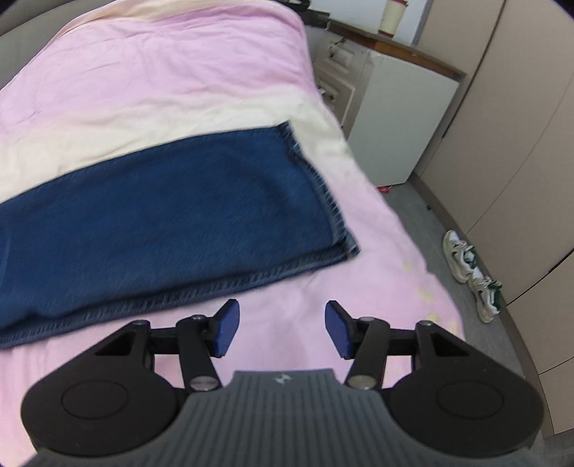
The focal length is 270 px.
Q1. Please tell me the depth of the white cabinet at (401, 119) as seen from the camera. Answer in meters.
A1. 0.966

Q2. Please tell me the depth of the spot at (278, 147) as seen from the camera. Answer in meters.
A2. 0.310

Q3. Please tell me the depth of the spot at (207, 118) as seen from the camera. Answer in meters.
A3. 0.352

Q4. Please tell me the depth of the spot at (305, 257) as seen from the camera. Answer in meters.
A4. 0.247

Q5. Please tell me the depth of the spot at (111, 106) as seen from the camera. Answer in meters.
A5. 0.333

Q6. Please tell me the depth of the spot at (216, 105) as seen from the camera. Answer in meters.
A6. 0.379

